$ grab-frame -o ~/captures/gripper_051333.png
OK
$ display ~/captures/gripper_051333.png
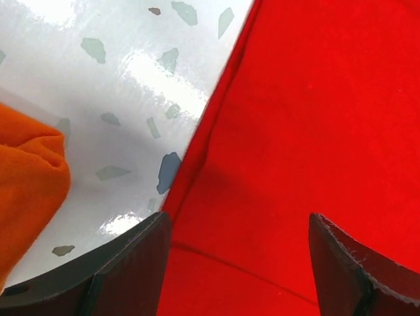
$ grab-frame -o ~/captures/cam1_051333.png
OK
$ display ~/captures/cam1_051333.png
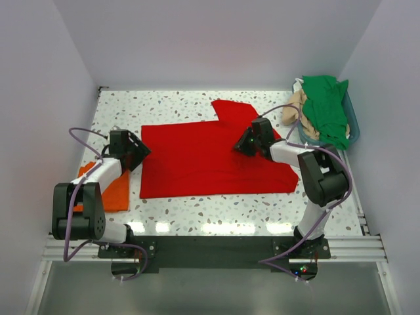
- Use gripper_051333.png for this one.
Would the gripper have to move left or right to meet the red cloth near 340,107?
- Right.
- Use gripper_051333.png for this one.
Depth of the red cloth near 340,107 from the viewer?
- 0.213 m.
